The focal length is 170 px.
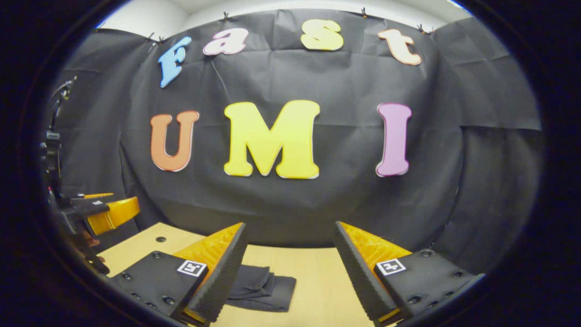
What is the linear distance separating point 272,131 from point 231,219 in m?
0.443

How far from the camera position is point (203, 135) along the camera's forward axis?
2.102 feet

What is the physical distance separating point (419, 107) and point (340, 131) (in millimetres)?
413

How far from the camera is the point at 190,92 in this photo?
624 mm

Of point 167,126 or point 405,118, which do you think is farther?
point 167,126

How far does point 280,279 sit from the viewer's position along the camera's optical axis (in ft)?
1.389

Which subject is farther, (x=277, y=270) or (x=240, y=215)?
(x=240, y=215)

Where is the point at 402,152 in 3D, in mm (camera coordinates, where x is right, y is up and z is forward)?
(438, 44, 561)

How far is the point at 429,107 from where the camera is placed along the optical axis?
538 millimetres

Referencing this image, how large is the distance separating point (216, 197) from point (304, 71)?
0.687 meters

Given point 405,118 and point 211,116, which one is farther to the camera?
point 211,116

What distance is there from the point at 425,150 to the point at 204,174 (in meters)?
0.955

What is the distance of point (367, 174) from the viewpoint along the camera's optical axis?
0.582 metres

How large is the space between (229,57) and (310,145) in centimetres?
60.1

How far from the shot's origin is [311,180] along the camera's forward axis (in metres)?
0.601

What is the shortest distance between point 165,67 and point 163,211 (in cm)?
86.7

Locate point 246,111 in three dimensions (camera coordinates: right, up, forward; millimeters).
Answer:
(-171, 227, 612)

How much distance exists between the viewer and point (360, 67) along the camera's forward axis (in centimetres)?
57.0

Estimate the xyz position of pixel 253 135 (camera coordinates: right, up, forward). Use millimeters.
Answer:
(-139, 117, 615)

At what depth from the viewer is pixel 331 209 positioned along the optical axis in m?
0.610

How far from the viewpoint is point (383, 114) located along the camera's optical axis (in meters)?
0.556
